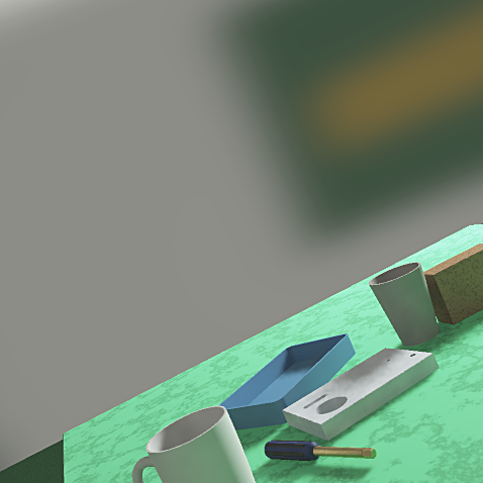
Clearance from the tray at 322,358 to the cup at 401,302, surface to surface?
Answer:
7.0 cm
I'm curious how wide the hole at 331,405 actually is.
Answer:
3.8 cm
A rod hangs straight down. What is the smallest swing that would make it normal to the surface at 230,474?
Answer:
87°
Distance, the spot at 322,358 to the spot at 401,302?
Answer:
12.8 cm
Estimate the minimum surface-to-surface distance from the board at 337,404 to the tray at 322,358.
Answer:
0.8 cm
